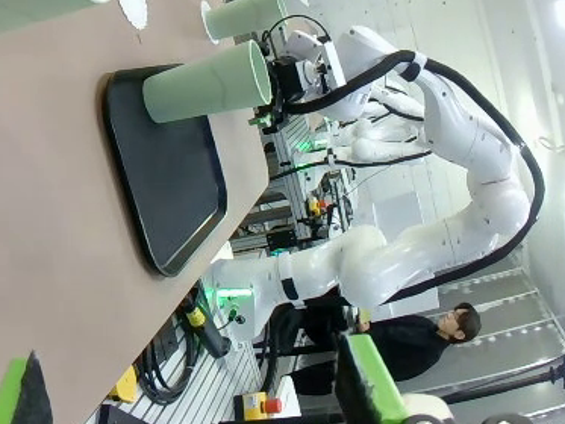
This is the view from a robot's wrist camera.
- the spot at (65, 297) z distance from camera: 46.5 centimetres.
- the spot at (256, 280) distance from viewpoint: 119.4 centimetres.
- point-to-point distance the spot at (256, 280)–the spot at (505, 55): 440.8 centimetres.
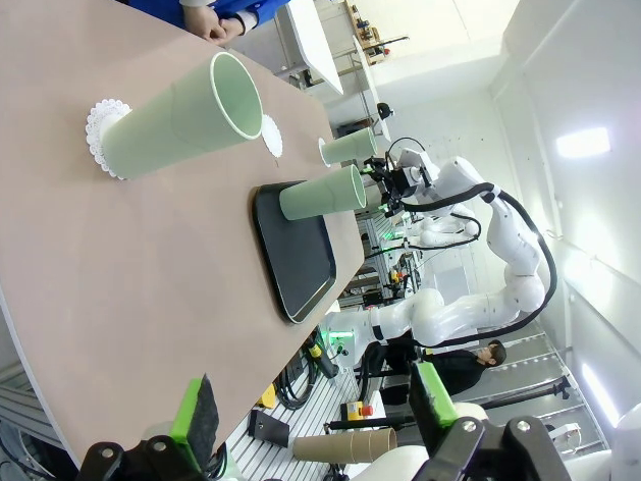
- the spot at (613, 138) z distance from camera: 218.4 centimetres.
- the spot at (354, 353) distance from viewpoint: 119.3 centimetres.
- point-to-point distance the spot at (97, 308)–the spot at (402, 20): 517.0 centimetres.
